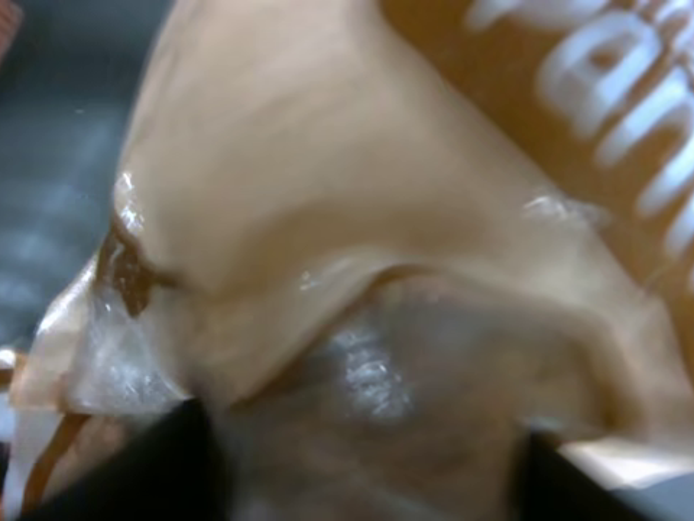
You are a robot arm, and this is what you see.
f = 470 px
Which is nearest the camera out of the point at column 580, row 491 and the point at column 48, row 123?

That would be the point at column 580, row 491.

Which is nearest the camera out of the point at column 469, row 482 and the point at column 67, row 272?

That would be the point at column 469, row 482.

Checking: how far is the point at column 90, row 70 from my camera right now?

It's roughly 3.3in from the lens.

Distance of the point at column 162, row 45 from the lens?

Roughly 3.3in.

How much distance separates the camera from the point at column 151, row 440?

2.9in.

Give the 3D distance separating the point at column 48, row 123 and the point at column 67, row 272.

approx 1.5in

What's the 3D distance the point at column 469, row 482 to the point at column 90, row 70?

Roughly 3.9in in a straight line.

